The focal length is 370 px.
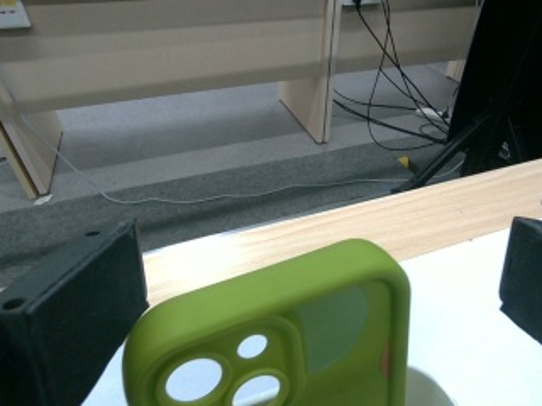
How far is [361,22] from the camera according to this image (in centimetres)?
140.9

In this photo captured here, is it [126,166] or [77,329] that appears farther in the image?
[126,166]

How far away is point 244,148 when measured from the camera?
170.8cm

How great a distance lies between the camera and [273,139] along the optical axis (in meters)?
1.76

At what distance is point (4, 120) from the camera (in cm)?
126.1

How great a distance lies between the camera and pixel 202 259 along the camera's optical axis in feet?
1.05

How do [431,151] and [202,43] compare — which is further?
[431,151]

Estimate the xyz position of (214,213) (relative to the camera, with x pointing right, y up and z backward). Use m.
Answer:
(-0.206, -0.041, -1.366)

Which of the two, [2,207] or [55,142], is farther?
[55,142]

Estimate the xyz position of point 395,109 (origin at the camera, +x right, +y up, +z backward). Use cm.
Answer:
(68.4, 51.5, -197.1)

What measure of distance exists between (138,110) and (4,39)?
2.939 feet

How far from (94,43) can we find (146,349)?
137.6 centimetres

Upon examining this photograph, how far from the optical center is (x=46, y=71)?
122.2 centimetres

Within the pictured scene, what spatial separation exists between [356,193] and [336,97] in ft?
2.82

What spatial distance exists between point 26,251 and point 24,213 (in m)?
0.20

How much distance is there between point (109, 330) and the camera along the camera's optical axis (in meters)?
0.07

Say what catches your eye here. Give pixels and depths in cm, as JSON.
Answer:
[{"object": "green phone case", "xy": [290, 339], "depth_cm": 9.1}]

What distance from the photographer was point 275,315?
8.7 centimetres
